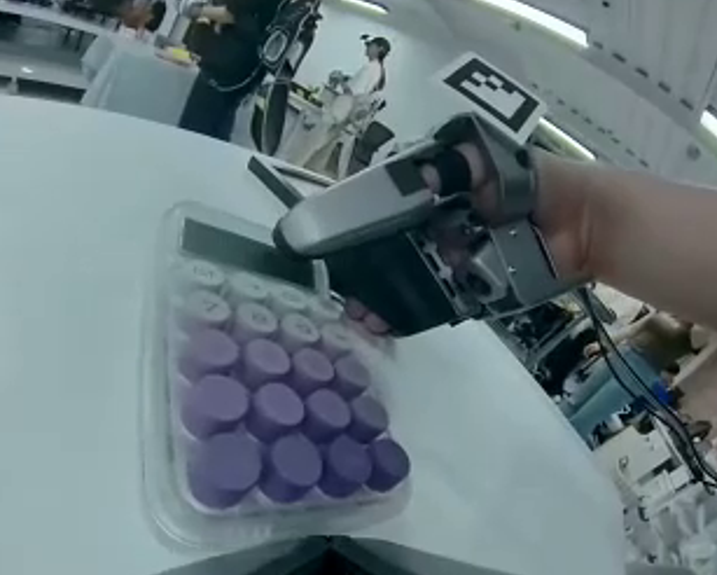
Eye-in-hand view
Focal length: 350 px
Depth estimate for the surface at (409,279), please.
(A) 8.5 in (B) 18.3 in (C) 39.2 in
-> A
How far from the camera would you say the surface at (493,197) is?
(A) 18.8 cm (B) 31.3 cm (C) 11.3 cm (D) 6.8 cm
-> A
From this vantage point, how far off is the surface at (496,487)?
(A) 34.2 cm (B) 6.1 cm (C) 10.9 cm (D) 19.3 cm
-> D
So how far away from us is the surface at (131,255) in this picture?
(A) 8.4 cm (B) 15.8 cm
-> B
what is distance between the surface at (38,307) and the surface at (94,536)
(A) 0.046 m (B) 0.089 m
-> B
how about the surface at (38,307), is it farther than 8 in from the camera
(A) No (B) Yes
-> A
